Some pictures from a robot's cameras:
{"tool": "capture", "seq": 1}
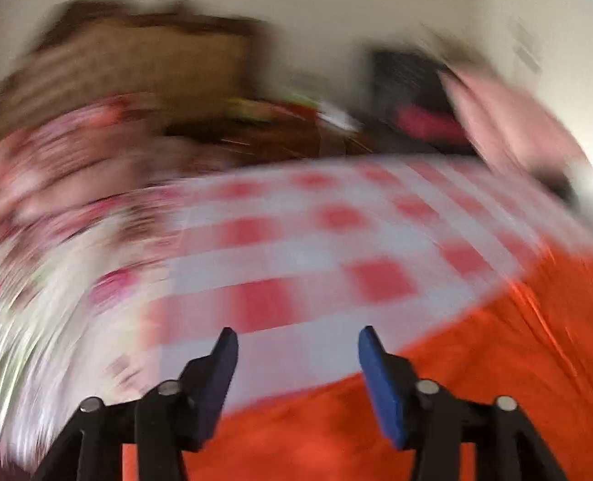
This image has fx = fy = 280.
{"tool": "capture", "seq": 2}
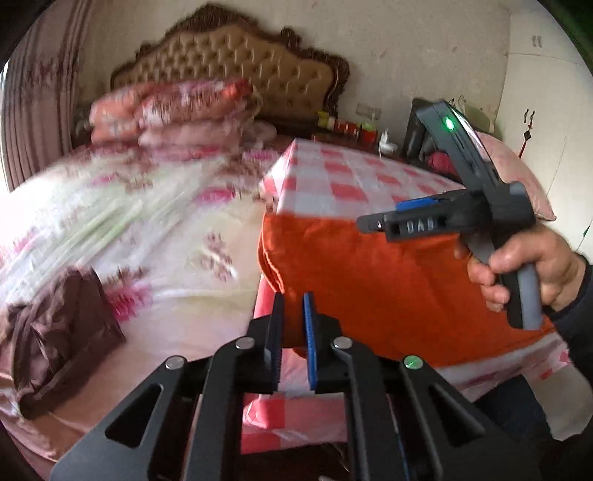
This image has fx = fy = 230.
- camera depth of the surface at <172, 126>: 96.1 centimeters
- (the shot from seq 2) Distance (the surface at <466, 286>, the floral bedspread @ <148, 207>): 76.4 centimeters
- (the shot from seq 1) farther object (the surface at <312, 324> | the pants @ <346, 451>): The surface at <312, 324>
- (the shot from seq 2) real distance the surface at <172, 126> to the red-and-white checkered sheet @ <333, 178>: 103.2 centimeters
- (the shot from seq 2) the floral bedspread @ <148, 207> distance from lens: 59.1 centimeters
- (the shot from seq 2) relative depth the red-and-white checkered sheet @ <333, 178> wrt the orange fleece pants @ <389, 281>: 19.1 centimeters
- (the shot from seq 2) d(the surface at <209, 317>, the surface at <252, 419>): 26.3 centimeters
